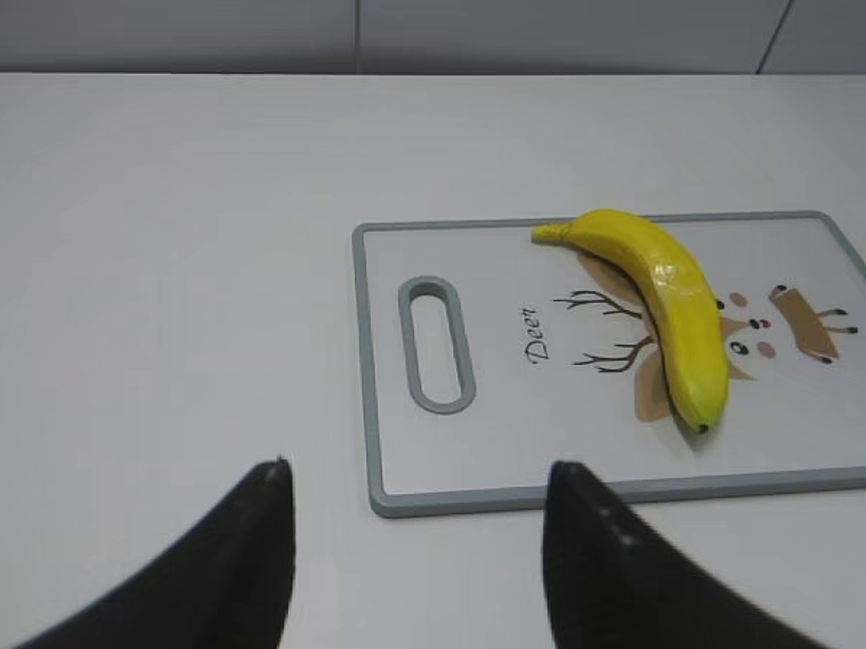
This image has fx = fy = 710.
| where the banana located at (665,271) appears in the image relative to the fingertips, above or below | Above. |
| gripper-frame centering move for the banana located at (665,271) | 16.0 cm right, then 5.3 cm down. |
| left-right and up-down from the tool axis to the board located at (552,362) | 8.7 cm right, then 10.3 cm down. |
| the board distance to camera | 44.2 cm. |
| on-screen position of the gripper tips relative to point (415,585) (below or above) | Above. |
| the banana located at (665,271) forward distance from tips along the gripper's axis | 33.3 cm. |
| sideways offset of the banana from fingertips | 16.0 cm right. |
